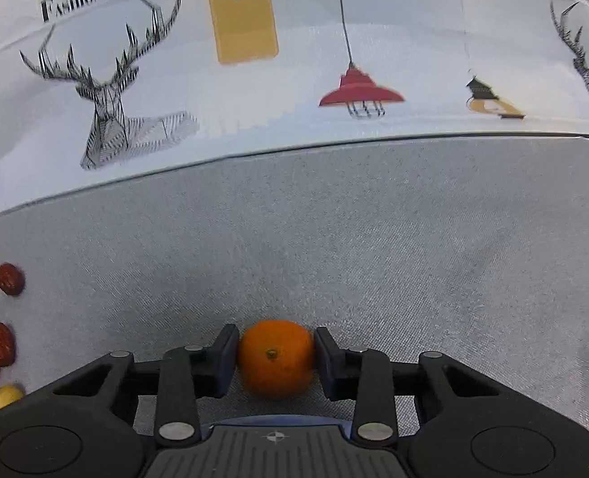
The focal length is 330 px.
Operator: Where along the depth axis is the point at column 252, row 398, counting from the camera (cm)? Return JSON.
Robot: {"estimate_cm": 15.0}
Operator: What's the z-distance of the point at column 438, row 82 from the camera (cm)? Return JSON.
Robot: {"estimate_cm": 29.6}
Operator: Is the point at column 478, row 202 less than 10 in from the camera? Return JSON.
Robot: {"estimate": true}
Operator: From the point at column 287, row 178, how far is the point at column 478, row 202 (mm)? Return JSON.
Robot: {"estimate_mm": 138}
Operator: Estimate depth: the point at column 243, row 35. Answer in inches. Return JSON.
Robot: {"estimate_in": 11.3}
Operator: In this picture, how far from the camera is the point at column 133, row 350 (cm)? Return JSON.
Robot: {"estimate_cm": 17.2}
